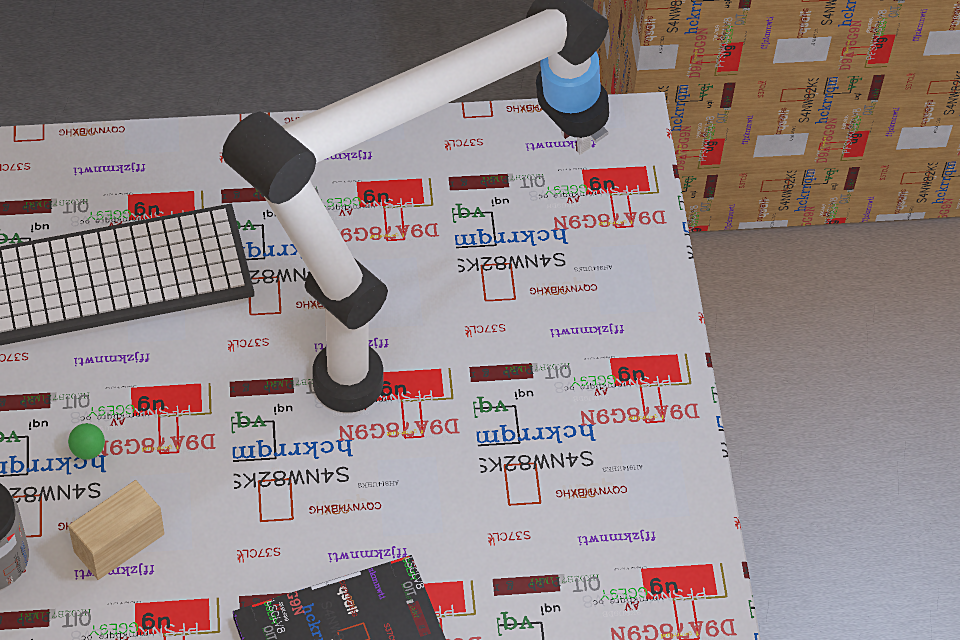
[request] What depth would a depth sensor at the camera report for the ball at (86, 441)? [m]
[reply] 2.63 metres.
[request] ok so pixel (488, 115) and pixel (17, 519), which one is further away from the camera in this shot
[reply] Pixel (488, 115).
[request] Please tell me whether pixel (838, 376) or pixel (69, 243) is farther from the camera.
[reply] Pixel (838, 376).
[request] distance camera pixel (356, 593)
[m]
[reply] 2.56 metres.
